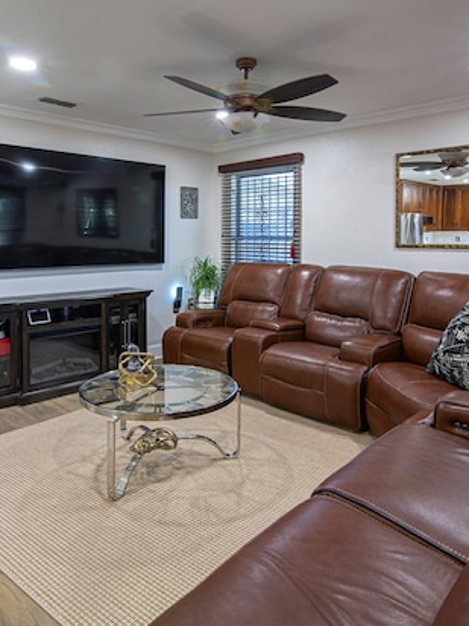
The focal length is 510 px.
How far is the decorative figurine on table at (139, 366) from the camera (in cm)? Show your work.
Edge pixels: (132, 343), (132, 388)
Real size ≈ 25.7 cm
Size in pixels = 388 - 343 = 45 px
Distance = focal length × real size / size in pixels = 510 × 25.7 / 45 = 291.3 cm
